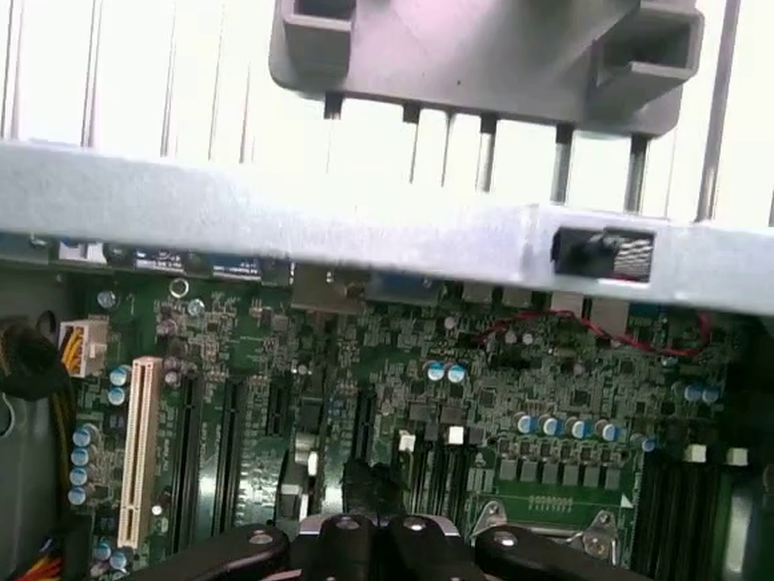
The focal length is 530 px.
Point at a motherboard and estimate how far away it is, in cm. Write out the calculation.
Pixel: (494, 416)
Edge pixels: (78, 428), (704, 454)
Apparent span = √((704 − 78)² + (454 − 428)²) = 627 px
True span ≈ 29.0 cm
Depth = focal length × true span ÷ apparent span = 530 × 29.0 ÷ 627 = 24.5 cm
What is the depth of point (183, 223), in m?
0.10
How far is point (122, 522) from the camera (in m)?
0.24
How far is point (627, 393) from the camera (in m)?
0.26
